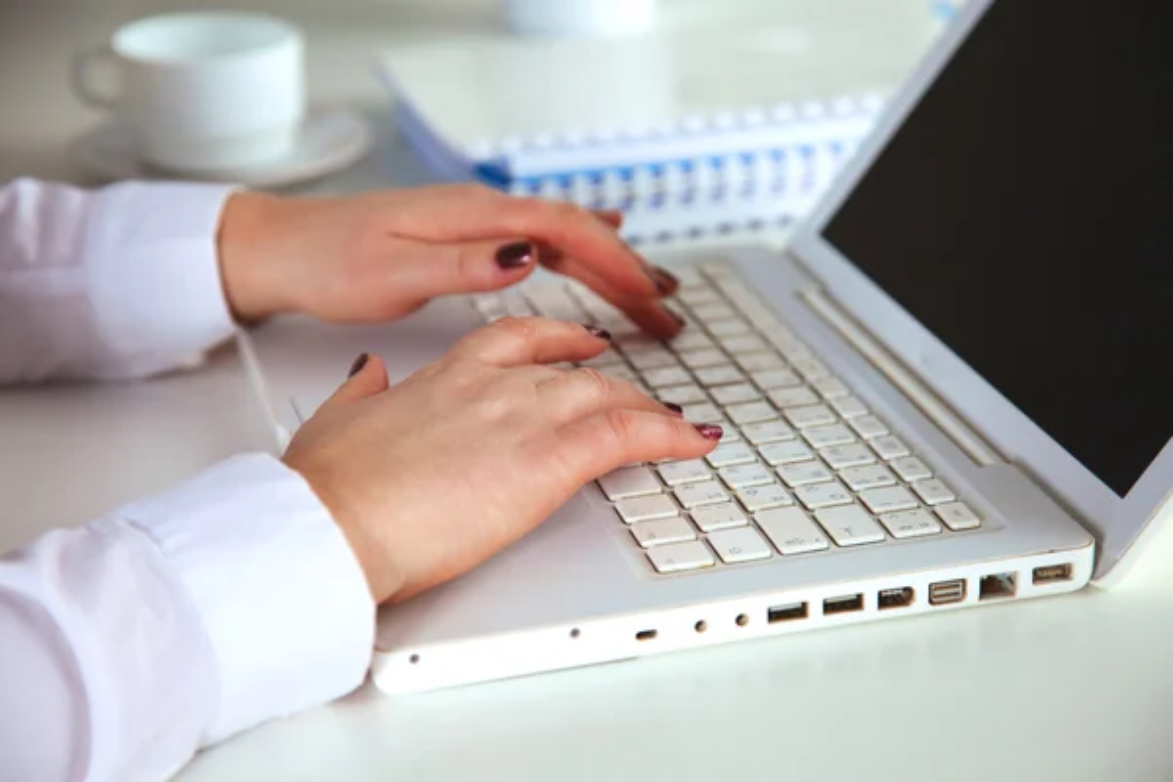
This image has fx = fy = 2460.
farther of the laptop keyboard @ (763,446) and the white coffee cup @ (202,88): the white coffee cup
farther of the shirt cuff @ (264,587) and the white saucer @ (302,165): the white saucer
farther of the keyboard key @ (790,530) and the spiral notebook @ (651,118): the spiral notebook
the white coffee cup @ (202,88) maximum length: 107 mm
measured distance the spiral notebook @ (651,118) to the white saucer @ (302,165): 165 mm
